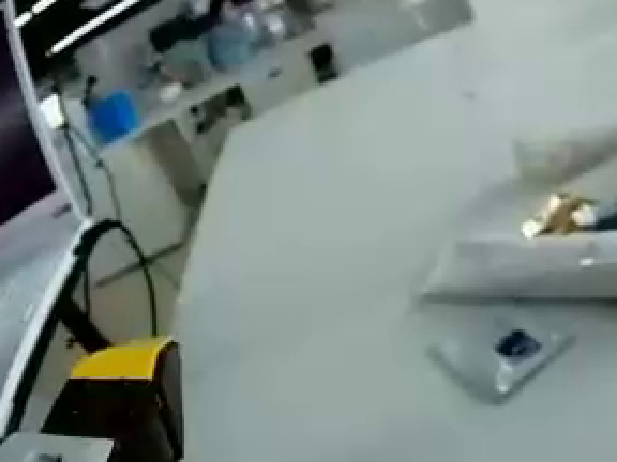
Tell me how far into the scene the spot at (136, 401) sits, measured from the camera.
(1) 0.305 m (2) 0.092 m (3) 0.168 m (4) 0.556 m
(2)
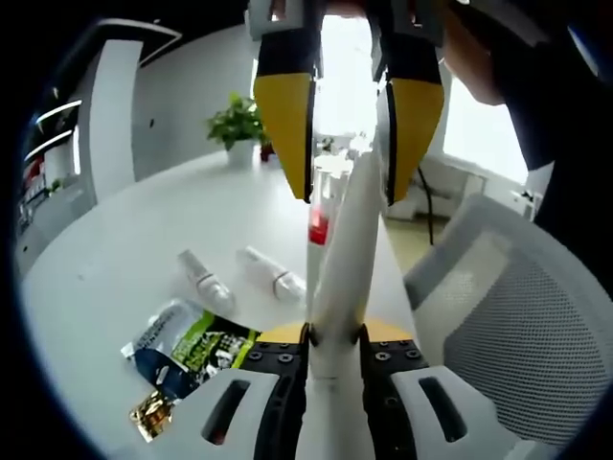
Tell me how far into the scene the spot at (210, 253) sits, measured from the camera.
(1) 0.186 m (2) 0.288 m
(2)
